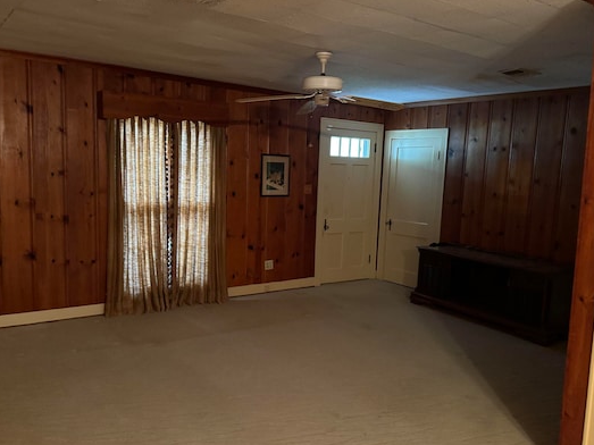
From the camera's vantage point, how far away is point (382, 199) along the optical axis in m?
7.06

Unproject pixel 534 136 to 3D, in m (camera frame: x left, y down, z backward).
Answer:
(-2.50, -0.90, -5.39)

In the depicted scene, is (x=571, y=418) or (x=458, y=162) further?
(x=458, y=162)

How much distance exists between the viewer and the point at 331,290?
252 inches

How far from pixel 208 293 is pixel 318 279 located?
1.69m

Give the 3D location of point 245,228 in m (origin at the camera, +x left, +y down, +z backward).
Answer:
(0.60, 0.07, -5.88)

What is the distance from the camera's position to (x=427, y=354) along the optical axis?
4198 mm

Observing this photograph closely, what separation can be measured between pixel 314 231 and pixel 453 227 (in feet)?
5.65

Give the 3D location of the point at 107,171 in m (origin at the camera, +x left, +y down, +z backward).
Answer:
(1.83, -0.49, -4.83)

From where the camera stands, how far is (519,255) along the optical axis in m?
5.45

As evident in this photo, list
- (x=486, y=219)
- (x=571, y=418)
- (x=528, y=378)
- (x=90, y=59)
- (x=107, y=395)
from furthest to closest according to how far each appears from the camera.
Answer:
1. (x=486, y=219)
2. (x=90, y=59)
3. (x=528, y=378)
4. (x=107, y=395)
5. (x=571, y=418)

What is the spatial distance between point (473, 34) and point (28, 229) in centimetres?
397

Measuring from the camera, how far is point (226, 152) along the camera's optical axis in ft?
18.3

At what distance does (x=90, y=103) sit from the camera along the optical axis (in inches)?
186

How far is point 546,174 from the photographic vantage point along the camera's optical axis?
529 centimetres

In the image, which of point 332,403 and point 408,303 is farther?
point 408,303

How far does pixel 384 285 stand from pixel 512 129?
250 centimetres

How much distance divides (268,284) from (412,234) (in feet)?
6.68

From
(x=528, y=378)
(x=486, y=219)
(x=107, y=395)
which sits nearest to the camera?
(x=107, y=395)

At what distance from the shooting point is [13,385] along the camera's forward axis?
10.8ft

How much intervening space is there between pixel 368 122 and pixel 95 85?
139 inches

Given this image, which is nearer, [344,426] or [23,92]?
[344,426]

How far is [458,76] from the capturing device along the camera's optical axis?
4.71m
